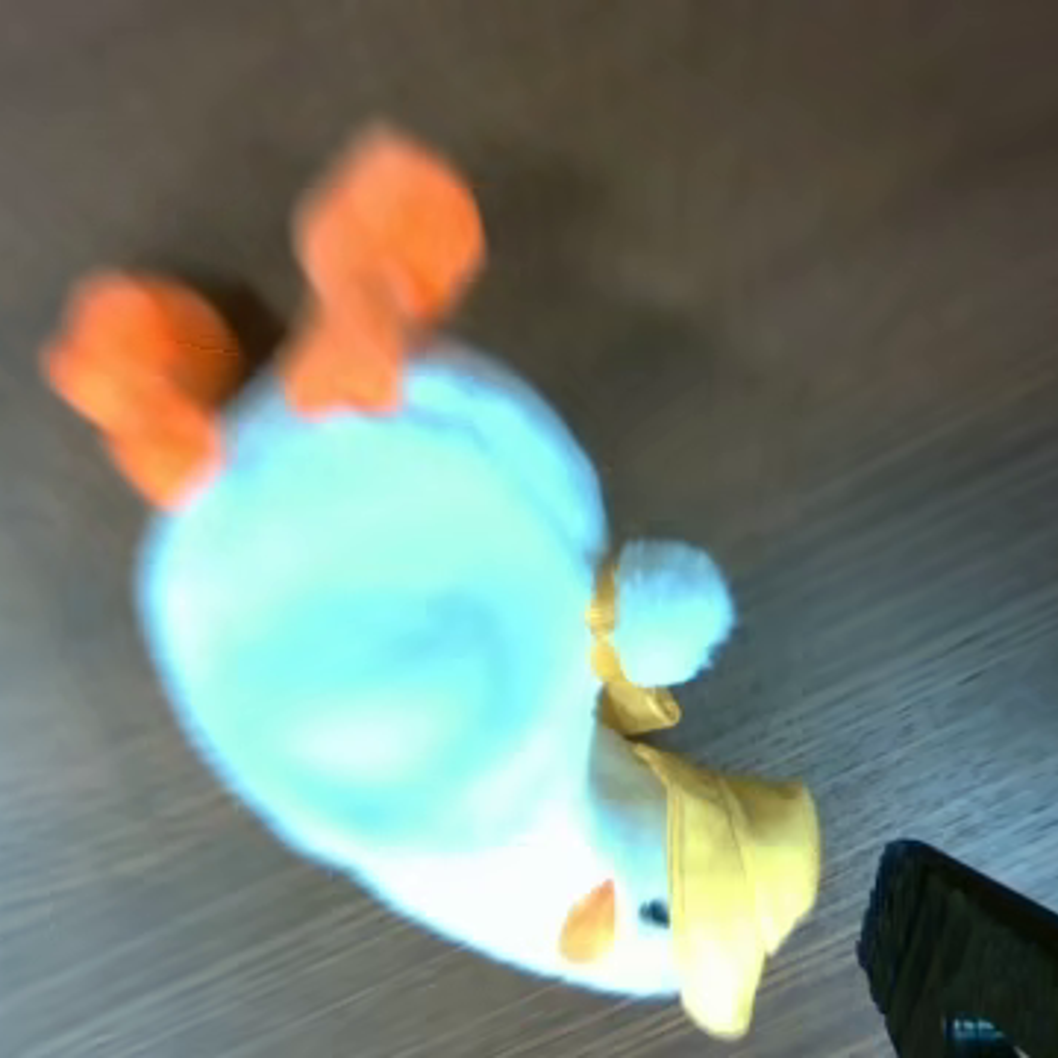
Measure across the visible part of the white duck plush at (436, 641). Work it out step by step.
Actual size ≈ 7.3 cm
Opposite edges: (227, 781), (607, 529)
Size in the image = √((607 - 227)² + (781 - 529)²) = 456 px
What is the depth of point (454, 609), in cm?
13.3
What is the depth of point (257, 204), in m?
0.189
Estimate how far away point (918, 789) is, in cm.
20.3
